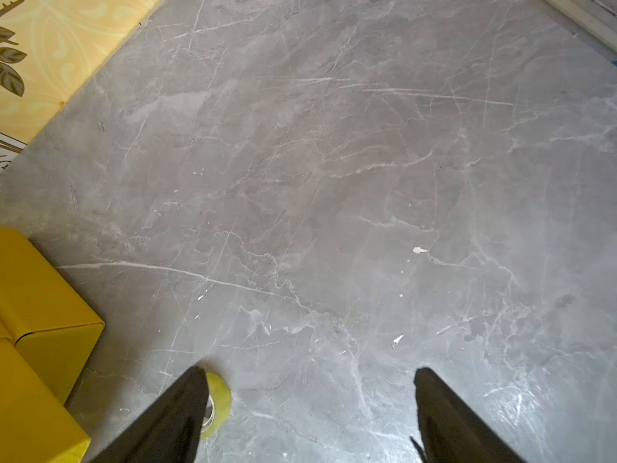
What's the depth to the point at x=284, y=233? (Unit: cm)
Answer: I'd estimate 24.4 cm.
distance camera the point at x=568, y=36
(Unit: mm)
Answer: The depth is 204 mm.
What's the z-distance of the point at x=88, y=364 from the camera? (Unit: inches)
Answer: Depth: 11.2 in.
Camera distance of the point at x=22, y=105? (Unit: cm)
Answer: 36.4 cm from the camera.
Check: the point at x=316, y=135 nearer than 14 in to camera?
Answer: yes
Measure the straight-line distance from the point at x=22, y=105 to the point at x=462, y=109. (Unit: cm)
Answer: My estimate is 55.7 cm.
